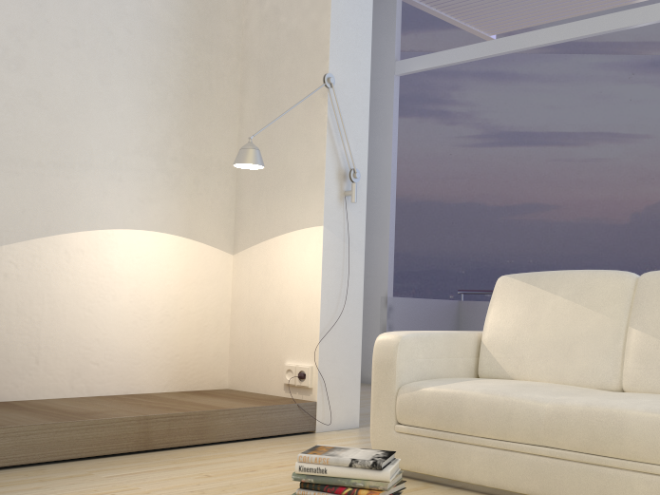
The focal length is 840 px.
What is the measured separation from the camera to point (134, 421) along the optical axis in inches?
140

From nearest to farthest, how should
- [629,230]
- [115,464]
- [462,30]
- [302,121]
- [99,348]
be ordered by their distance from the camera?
[115,464] → [99,348] → [302,121] → [629,230] → [462,30]

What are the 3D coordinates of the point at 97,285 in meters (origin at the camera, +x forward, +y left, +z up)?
(4.24, 1.18, -0.19)

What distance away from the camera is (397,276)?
35.4 feet

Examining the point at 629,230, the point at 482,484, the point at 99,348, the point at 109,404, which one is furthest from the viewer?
the point at 629,230

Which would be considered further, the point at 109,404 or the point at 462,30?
the point at 462,30

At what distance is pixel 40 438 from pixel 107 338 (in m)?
1.09

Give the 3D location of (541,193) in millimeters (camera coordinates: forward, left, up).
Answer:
(10801, -2674, 683)

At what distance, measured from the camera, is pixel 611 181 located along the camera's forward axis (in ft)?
35.4

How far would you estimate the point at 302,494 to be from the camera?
2792 millimetres

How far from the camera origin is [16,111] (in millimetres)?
3931

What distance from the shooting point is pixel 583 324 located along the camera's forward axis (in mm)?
3482

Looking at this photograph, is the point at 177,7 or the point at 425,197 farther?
the point at 425,197

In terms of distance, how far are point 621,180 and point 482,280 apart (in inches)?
84.5

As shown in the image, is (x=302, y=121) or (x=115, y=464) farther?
(x=302, y=121)

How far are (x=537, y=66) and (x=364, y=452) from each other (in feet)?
29.3

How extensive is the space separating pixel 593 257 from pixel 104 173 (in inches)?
309

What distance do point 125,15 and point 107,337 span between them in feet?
5.54

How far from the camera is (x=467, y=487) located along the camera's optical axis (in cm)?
314

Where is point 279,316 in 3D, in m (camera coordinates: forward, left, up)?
(4.63, 0.28, -0.38)

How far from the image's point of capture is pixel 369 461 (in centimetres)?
275

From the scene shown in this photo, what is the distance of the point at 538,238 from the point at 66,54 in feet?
25.4

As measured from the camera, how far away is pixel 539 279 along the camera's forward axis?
372 cm
